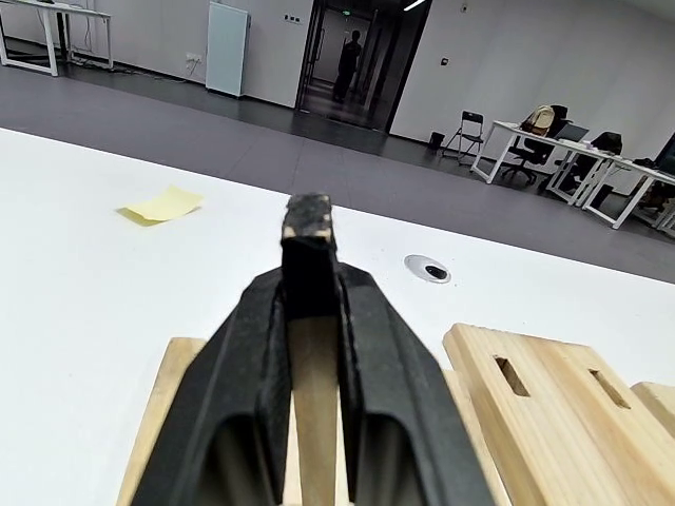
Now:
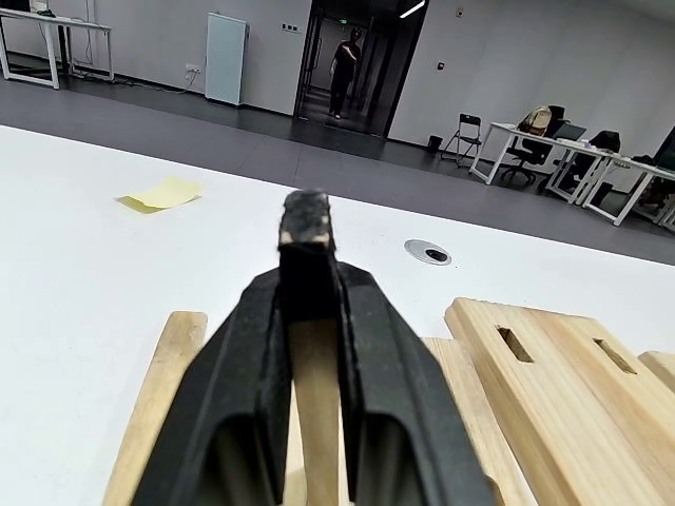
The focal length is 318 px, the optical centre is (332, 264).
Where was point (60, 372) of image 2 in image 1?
[59, 407]
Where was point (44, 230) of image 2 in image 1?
[42, 247]
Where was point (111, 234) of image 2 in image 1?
[110, 251]
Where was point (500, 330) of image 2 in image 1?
[498, 360]
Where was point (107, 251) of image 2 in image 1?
[105, 270]
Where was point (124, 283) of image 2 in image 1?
[123, 306]
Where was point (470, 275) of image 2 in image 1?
[469, 294]
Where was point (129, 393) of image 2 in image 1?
[127, 430]
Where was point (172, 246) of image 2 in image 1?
[171, 264]
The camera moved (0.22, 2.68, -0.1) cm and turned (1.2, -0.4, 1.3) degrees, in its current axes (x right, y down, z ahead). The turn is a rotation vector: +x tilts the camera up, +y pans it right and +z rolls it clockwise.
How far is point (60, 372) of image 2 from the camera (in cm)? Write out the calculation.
Match in image 1: (59, 407)
Lens distortion: small
Without the rotation = (59, 407) rotated by (-1.2, 0.4, -1.3) degrees = (64, 420)
Disparity in y = 420 - 372 = 48 px
Pixels from centre = 420 - 264 = 156 px
Depth = (focal length * move down - pixels from centre * move ahead) / disparity = (318 * 2.68 - 156 * (-0.1)) / 48 = (852.24 - (-15.6)) / 48 = 867.84 / 48 = 18.1 cm
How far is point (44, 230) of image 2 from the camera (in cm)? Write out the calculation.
Match in image 1: (42, 247)
Lens distortion: small
Without the rotation = (42, 247) rotated by (-1.2, 0.4, -1.3) degrees = (46, 260)
Disparity in y = 260 - 230 = 30 px
Pixels from centre = 260 - 264 = -4 px
Depth = (focal length * move down - pixels from centre * move ahead) / disparity = (318 * 2.68 - (-4) * (-0.1)) / 30 = (852.24 - 0.4) / 30 = 851.84 / 30 = 28.4 cm
